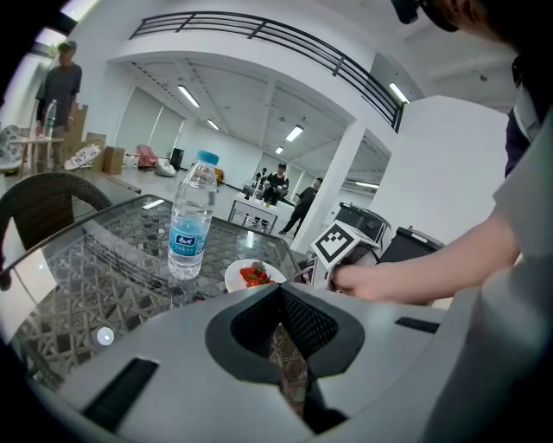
Could you figure out which of point (206, 112) and point (222, 176) is farther away? -> point (222, 176)
When you look at this photo, can you tell me which of the two, point (374, 175) or point (192, 132), is positioned farther away from the camera that took it? -> point (192, 132)
Determine the distance from point (206, 112) to point (222, 176). -> 8.6 feet
Is point (185, 118) less than 30 feet away from where the picture was taken? Return a boolean. -> true
